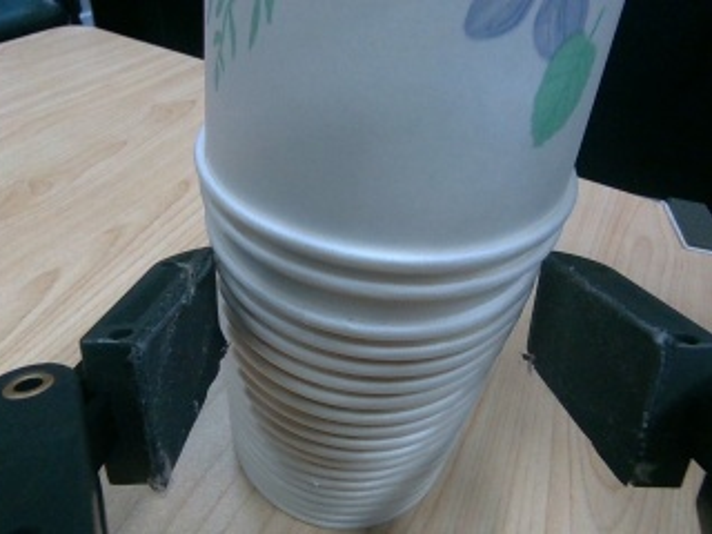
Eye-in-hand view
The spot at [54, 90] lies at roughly 12.5 inches from the camera.
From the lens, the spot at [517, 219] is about 2.7 inches away.
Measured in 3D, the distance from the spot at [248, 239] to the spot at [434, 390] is 1.7 inches.
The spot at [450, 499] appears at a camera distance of 5.9 inches.
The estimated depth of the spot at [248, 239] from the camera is 2.8 inches.
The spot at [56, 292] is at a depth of 7.5 inches.
